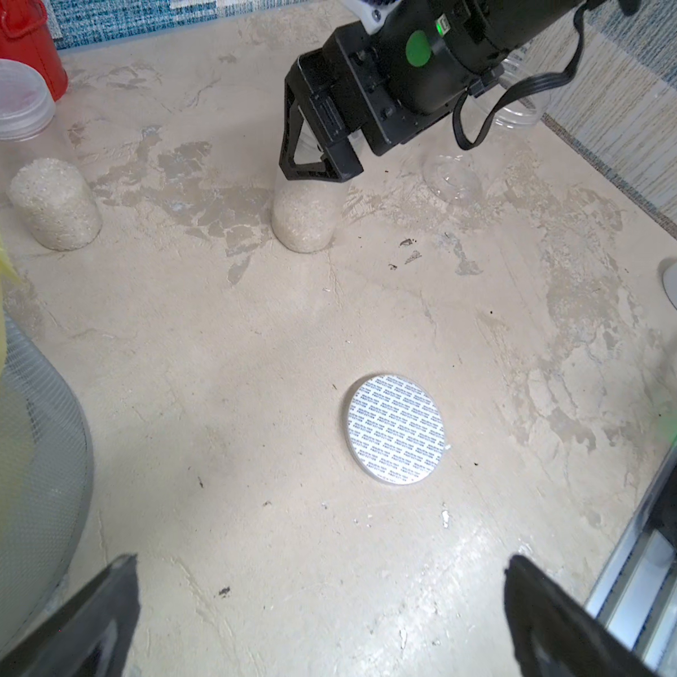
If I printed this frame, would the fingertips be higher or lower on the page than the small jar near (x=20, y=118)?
Lower
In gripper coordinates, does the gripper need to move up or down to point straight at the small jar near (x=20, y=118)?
up
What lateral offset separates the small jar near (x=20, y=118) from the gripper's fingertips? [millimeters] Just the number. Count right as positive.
-212
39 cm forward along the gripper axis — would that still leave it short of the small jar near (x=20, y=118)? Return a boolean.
False
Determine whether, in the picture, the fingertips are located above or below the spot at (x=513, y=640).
Above
